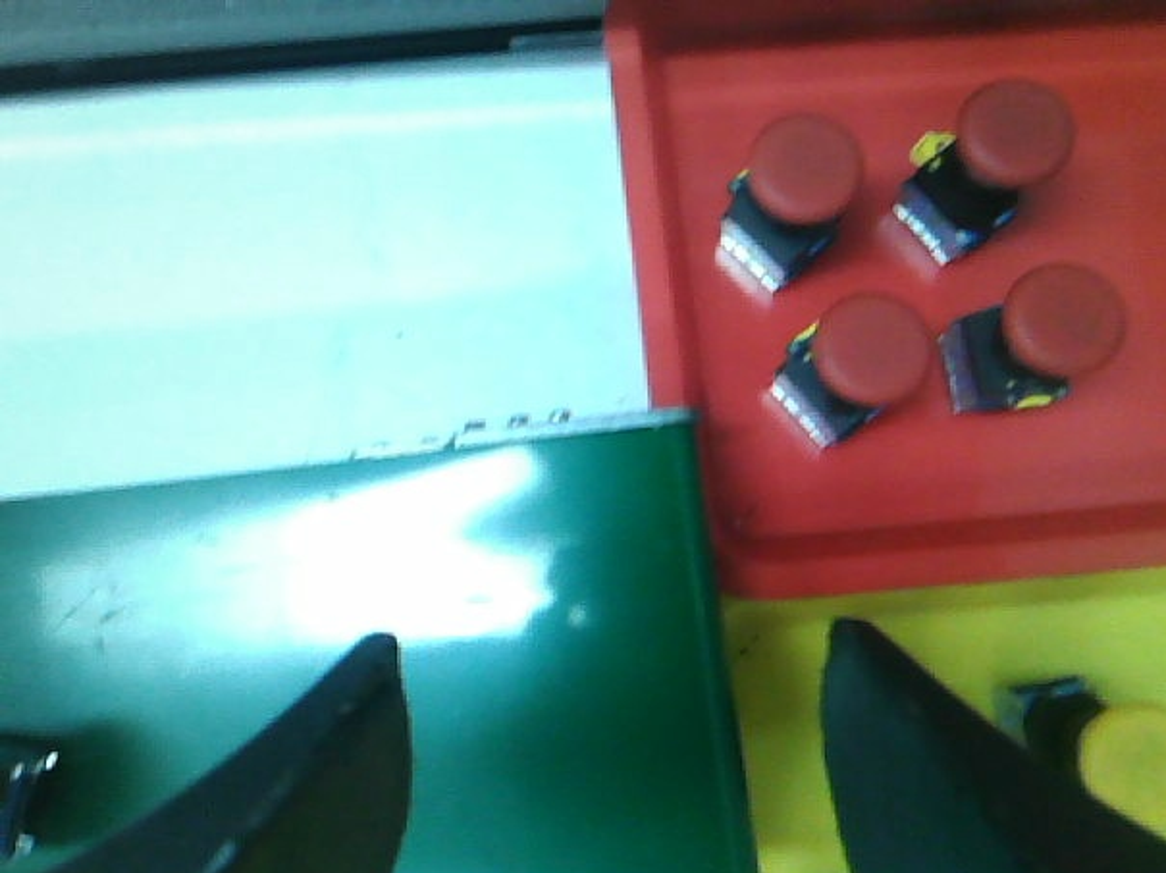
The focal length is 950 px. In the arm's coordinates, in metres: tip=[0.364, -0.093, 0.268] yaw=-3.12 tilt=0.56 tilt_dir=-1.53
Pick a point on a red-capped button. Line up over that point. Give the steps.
Red-capped button: at (802, 158)
Going straight down, the gripper lands at: (637, 662)
Offset right in the image: about 0.057 m
Offset up in the image: about 0.159 m
Image right, in the arm's axes = (cos(yaw), sin(yaw)) = (cos(-3.12), sin(-3.12)) = (-1.000, -0.022)
Image up, in the arm's axes = (-sin(yaw), cos(yaw)) = (0.022, -1.000)
Move = offset right * image right + offset up * image up = 0.057 * (-1.000, -0.022) + 0.159 * (0.022, -1.000) = (-0.054, -0.160) m
Target = tip + move = (0.364, -0.093) + (-0.054, -0.160) = (0.310, -0.253) m
Distance to move = sqrt((-0.054)^2 + (-0.160)^2) = 0.169 m
Lined up before the move (within 0.02 m)? 0.169 >= 0.02, so no
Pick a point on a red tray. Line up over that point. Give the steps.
Red tray: at (1114, 476)
Going straight down, the gripper lands at: (637, 662)
Offset right in the image: about 0.184 m
Offset up in the image: about 0.065 m
Image right, in the arm's axes = (cos(yaw), sin(yaw)) = (cos(-3.12), sin(-3.12)) = (-1.000, -0.022)
Image up, in the arm's axes = (-sin(yaw), cos(yaw)) = (0.022, -1.000)
Move = offset right * image right + offset up * image up = 0.184 * (-1.000, -0.022) + 0.065 * (0.022, -1.000) = (-0.183, -0.069) m
Target = tip + move = (0.364, -0.093) + (-0.183, -0.069) = (0.181, -0.162) m
Distance to move = sqrt((-0.183)^2 + (-0.069)^2) = 0.196 m
Lined up before the move (within 0.02 m)? 0.196 >= 0.02, so no
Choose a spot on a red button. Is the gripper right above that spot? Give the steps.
Red button: at (872, 342)
Going straight down, the gripper lands at: (637, 662)
Offset right in the image: about 0.076 m
Offset up in the image: about 0.096 m
Image right, in the arm's axes = (cos(yaw), sin(yaw)) = (cos(-3.12), sin(-3.12)) = (-1.000, -0.022)
Image up, in the arm's axes = (-sin(yaw), cos(yaw)) = (0.022, -1.000)
Move = offset right * image right + offset up * image up = 0.076 * (-1.000, -0.022) + 0.096 * (0.022, -1.000) = (-0.074, -0.098) m
Target = tip + move = (0.364, -0.093) + (-0.074, -0.098) = (0.290, -0.191) m
Distance to move = sqrt((-0.074)^2 + (-0.098)^2) = 0.123 m
Lined up (within 0.02 m)? 0.123 >= 0.02, so no
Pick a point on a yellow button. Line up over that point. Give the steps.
Yellow button: at (1141, 752)
Going straight down, the gripper lands at: (637, 662)
Offset right in the image: about 0.148 m
Offset up in the image: about -0.028 m
Image right, in the arm's axes = (cos(yaw), sin(yaw)) = (cos(-3.12), sin(-3.12)) = (-1.000, -0.022)
Image up, in the arm's axes = (-sin(yaw), cos(yaw)) = (0.022, -1.000)
Move = offset right * image right + offset up * image up = 0.148 * (-1.000, -0.022) + (-0.028) * (0.022, -1.000) = (-0.149, 0.025) m
Target = tip + move = (0.364, -0.093) + (-0.149, 0.025) = (0.215, -0.068) m
Distance to move = sqrt((-0.149)^2 + 0.025^2) = 0.151 m
Lined up before the move (within 0.02 m)? 0.151 >= 0.02, so no
